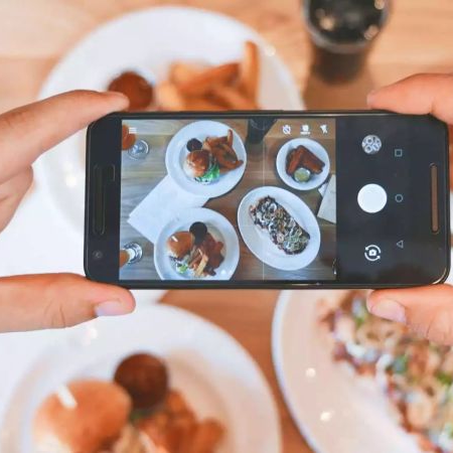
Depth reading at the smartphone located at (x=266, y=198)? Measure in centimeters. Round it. 36
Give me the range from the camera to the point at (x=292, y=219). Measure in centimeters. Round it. 36
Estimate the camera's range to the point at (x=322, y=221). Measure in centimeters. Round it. 36
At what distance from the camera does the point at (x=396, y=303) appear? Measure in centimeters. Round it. 35
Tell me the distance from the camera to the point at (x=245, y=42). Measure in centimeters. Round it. 47
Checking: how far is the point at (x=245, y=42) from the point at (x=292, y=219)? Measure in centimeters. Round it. 15
